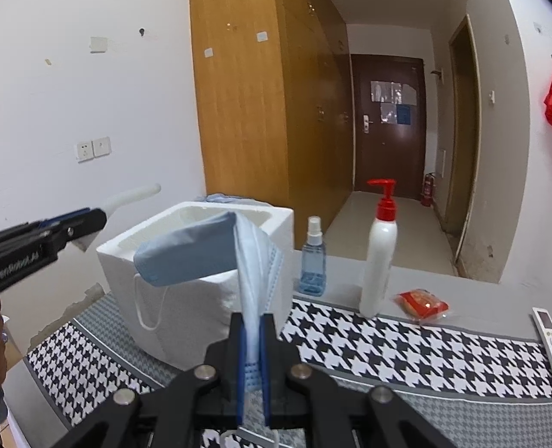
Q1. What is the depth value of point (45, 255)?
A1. 11.0 centimeters.

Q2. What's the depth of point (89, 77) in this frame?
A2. 81.9 centimeters.

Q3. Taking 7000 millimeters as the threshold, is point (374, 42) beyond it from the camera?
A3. No.

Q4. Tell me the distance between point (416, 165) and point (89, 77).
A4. 373.3 centimeters.

